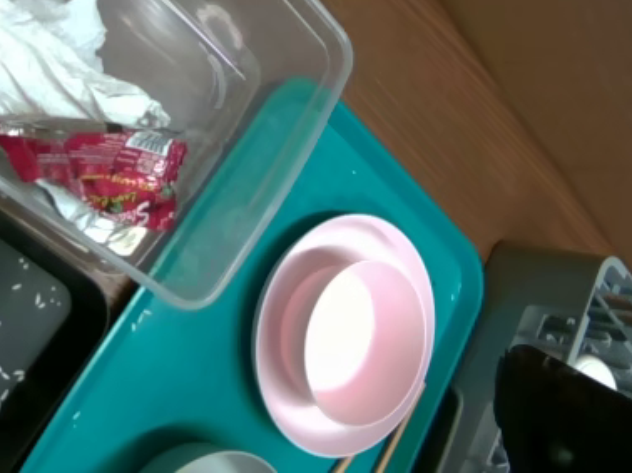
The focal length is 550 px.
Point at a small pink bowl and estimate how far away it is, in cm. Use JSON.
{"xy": [355, 346], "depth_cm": 44.4}
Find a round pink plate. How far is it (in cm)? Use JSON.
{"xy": [355, 238], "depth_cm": 43.6}
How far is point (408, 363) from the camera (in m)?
0.444
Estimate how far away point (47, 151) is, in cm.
28.0
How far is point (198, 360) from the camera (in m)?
0.375
